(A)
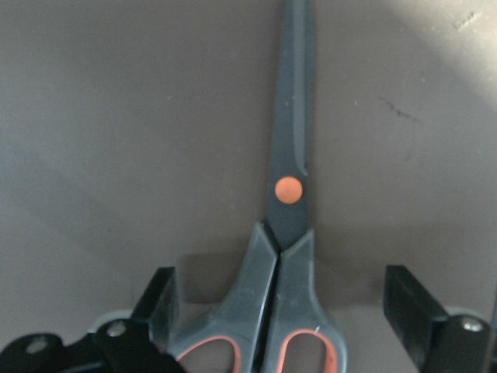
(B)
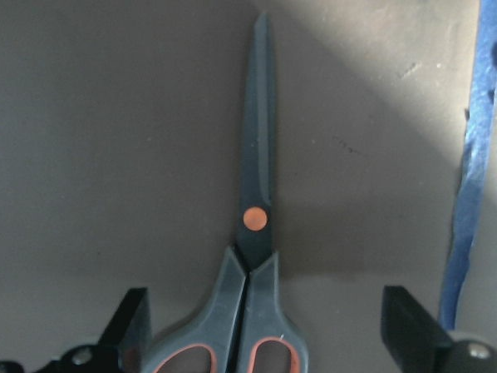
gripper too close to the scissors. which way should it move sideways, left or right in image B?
right
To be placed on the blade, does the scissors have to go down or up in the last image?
up
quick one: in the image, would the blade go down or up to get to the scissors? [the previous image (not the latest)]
down
